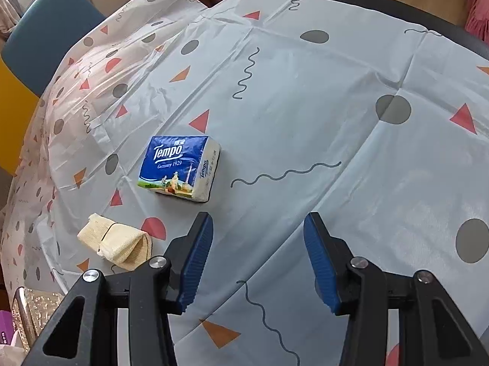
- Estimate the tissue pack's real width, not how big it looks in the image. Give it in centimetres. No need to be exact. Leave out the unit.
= 5
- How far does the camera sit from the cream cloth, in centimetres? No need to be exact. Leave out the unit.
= 19
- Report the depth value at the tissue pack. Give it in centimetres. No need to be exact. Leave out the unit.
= 19
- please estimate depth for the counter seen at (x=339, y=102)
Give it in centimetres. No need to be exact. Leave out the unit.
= 19
